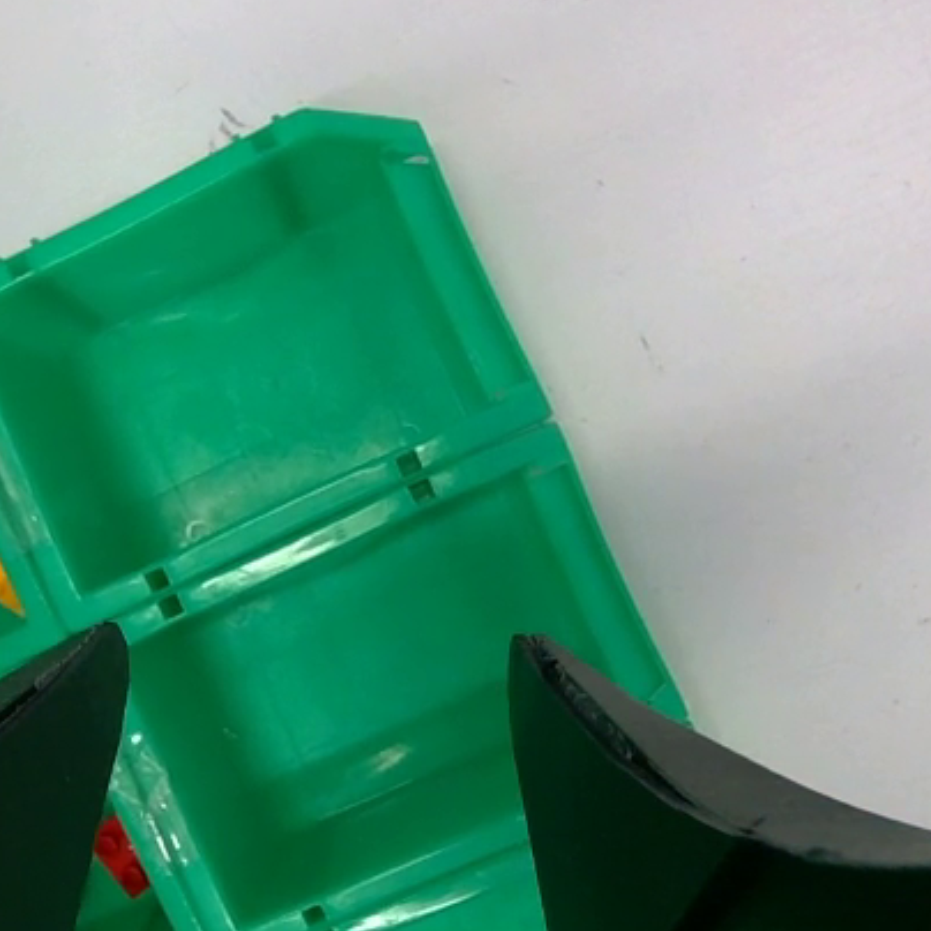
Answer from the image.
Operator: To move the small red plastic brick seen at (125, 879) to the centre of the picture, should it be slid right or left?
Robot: right
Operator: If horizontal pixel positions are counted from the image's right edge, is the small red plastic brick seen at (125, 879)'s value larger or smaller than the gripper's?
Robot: larger
